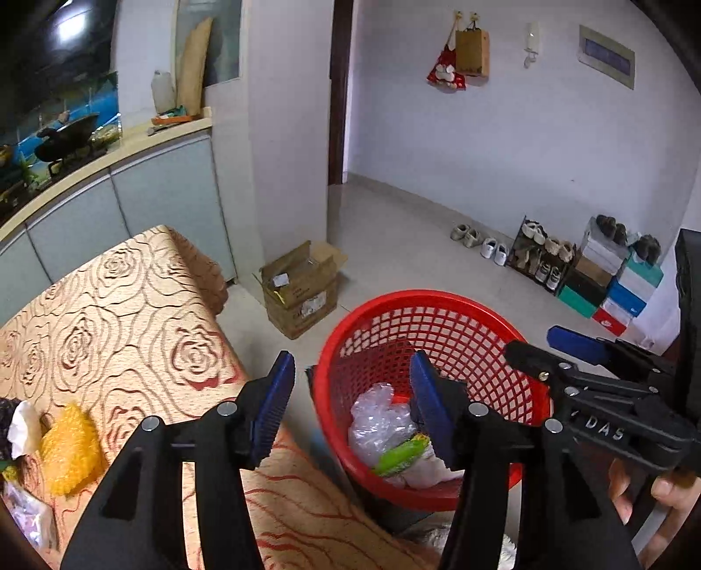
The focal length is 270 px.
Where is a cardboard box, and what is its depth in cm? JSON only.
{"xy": [295, 305], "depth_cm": 94.1}
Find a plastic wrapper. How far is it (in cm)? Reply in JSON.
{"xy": [380, 426], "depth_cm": 26.8}
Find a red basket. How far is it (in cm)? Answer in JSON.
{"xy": [463, 337], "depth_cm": 28.5}
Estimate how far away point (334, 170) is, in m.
2.14
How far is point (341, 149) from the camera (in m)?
2.05
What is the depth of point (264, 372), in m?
0.92
